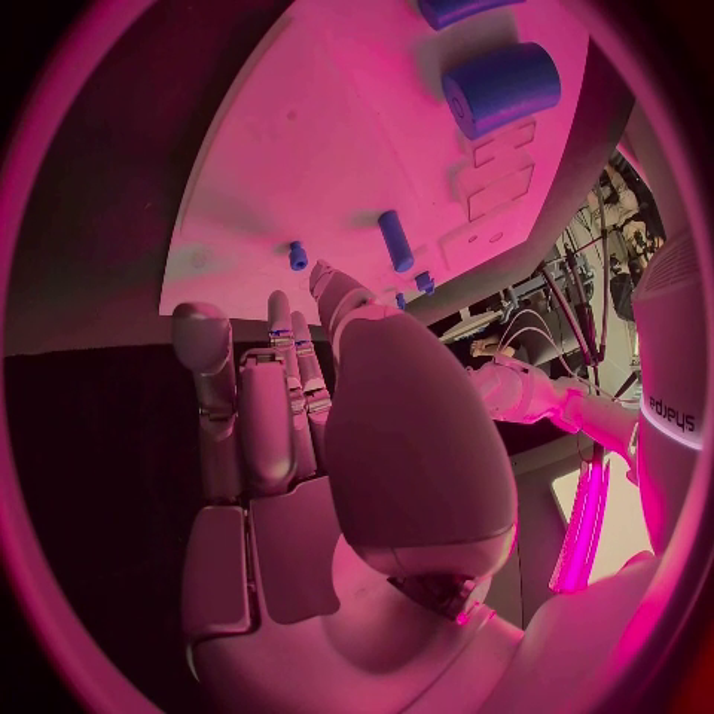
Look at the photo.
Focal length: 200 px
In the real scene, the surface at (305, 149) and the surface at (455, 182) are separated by 12.7 centimeters, point to point.
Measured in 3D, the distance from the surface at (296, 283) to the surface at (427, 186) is 15.5 centimeters.
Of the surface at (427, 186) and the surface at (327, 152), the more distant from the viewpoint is the surface at (427, 186).
